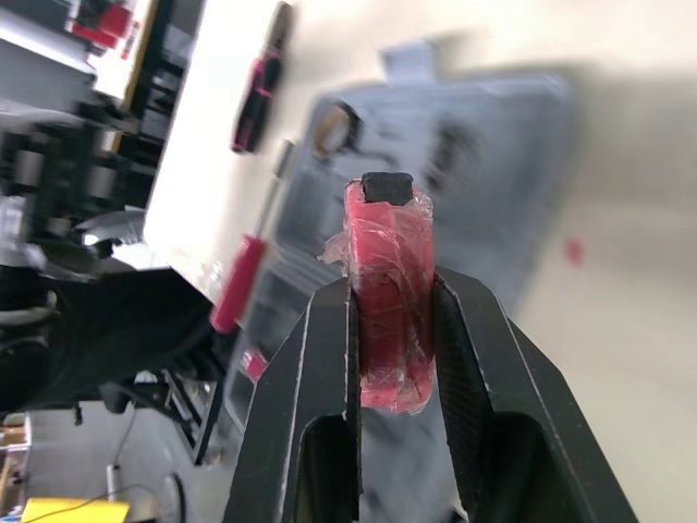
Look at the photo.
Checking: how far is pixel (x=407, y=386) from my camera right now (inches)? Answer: 3.5
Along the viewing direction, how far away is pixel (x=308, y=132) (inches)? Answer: 12.5
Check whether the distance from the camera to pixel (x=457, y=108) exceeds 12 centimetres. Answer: yes
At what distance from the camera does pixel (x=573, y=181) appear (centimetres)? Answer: 16.8
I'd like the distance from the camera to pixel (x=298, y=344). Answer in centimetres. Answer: 7.0
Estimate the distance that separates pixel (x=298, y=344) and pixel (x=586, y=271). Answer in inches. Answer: 5.2
